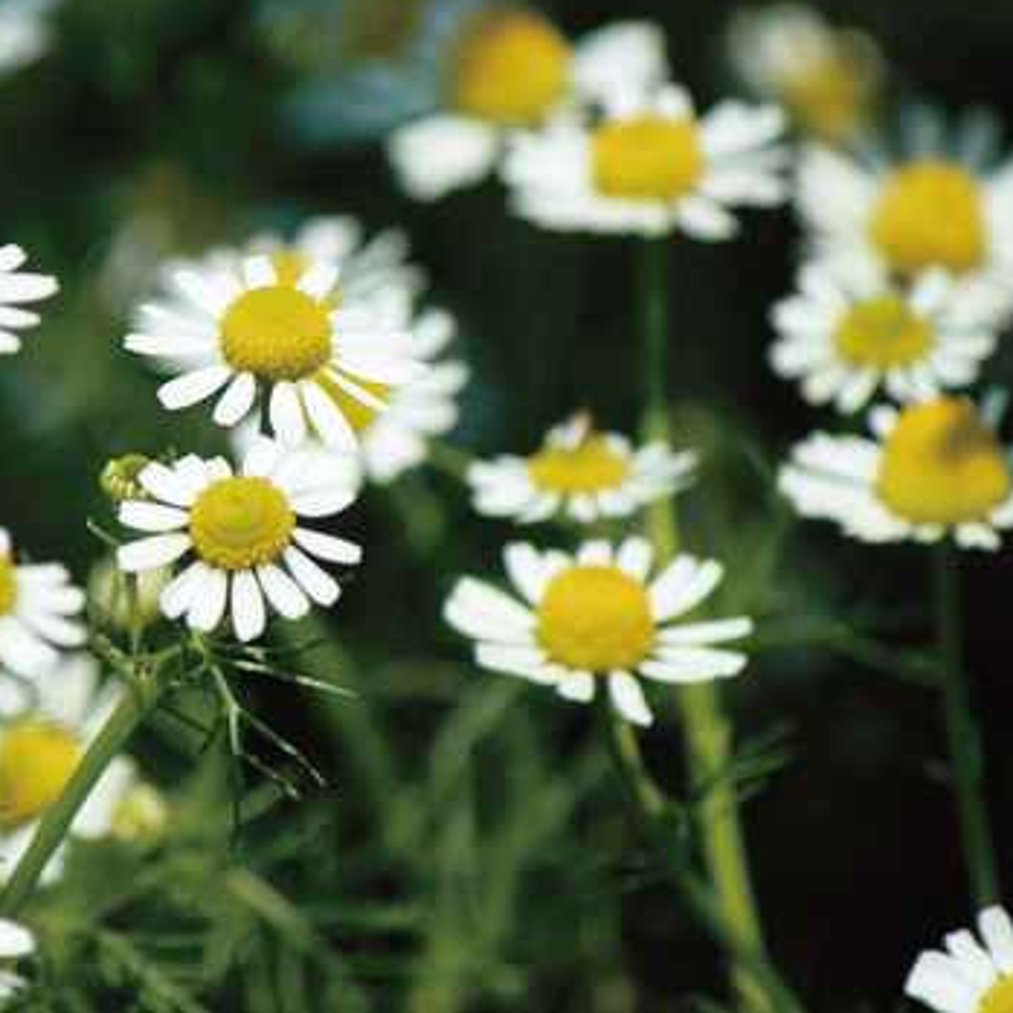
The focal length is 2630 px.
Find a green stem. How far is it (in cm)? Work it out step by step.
Location: (962, 732)
Opposite edges: (938, 541), (982, 909)
Size in the image = sqrt((982 - 938)**2 + (909 - 541)**2) = 371 px
True size ~ 3.0 cm
Depth = focal length * true size / size in the image = 2630 * 3.0 / 371 = 21.3 cm
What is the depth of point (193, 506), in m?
0.179
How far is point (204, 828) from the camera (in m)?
0.241
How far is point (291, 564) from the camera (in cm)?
17.7
